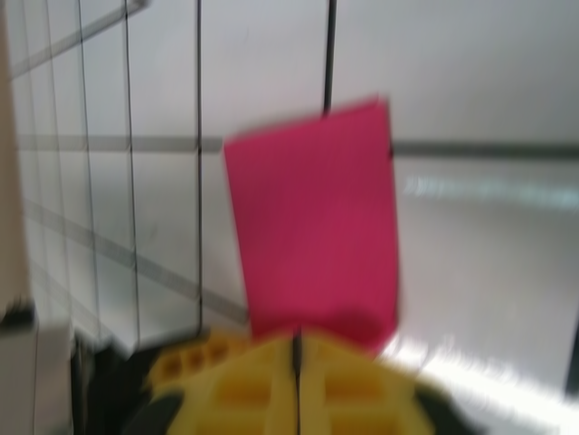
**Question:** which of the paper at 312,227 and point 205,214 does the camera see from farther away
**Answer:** Point 205,214

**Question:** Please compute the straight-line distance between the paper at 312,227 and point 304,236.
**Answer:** Approximately 0.7 centimetres

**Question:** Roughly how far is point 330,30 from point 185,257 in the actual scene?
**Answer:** Approximately 17.3 centimetres

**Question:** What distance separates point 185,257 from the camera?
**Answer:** Approximately 25.3 centimetres

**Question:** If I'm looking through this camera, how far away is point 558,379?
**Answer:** Approximately 11.1 centimetres

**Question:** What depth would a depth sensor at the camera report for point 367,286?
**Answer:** Approximately 15.3 centimetres

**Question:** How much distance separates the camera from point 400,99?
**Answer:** Approximately 13.6 centimetres

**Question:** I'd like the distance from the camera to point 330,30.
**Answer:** Approximately 15.3 centimetres

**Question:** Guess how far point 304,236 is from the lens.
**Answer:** Approximately 17.5 centimetres

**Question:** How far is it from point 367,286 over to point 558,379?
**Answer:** Approximately 7.0 centimetres

